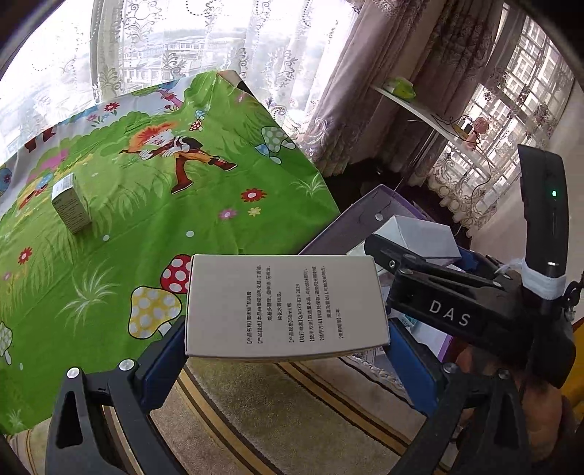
Could you figure out which of the surface at (333,192) and the surface at (219,328) is farther away? the surface at (333,192)
From the camera, how far is the surface at (357,330) (centimeters)? 9.6 cm
The surface at (219,328) and the surface at (357,330): distance (centimeters)? 6.2 cm
is the surface at (214,171) nearer to camera compared to the surface at (466,340)
Write 1 for yes and 0 for no. 0
